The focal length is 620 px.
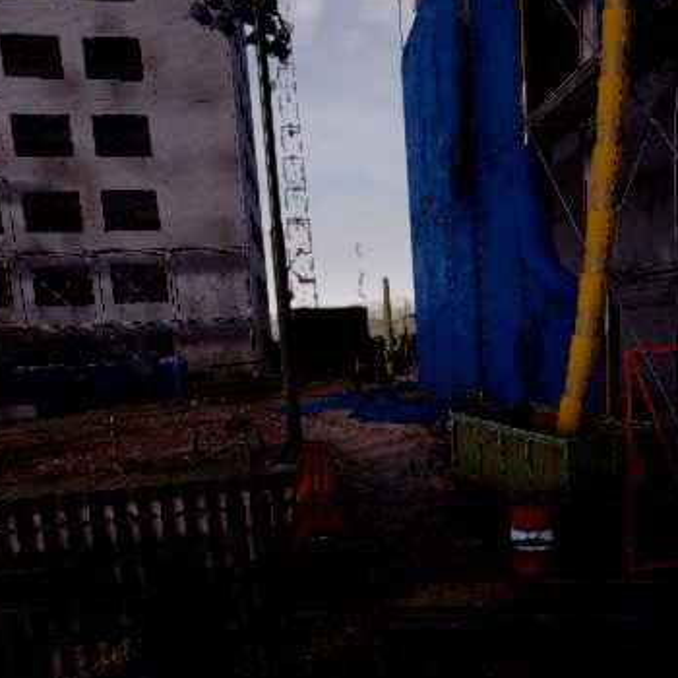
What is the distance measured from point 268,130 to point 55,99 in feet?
89.2

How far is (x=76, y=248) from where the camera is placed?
1499 inches

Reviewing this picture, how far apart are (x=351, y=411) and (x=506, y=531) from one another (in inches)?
649

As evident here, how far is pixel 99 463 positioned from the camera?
1822cm

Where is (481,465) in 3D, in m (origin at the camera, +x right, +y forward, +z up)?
(2.44, 10.16, -2.19)

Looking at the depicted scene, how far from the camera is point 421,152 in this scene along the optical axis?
2755cm

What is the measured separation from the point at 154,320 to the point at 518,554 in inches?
1315

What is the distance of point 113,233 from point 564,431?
33.6 meters

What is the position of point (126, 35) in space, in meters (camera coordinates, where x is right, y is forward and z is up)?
(-11.07, 38.23, 16.08)

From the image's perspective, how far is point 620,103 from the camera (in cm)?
944

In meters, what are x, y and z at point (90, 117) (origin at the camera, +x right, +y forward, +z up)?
(-13.14, 38.15, 11.71)

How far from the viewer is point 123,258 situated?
3822 centimetres

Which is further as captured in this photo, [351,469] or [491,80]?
[491,80]

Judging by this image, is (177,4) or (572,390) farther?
(177,4)

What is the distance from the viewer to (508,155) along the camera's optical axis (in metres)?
16.4

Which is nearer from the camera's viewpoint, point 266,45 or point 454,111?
point 266,45

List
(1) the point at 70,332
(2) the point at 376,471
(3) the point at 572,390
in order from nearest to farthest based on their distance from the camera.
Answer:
(3) the point at 572,390, (2) the point at 376,471, (1) the point at 70,332

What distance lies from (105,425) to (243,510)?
1058 inches

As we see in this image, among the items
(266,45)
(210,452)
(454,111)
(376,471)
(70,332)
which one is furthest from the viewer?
(70,332)

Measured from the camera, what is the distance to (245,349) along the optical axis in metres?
38.5

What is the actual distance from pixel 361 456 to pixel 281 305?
172 inches

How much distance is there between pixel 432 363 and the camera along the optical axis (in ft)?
90.4

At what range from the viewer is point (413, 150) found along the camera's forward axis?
2927 centimetres
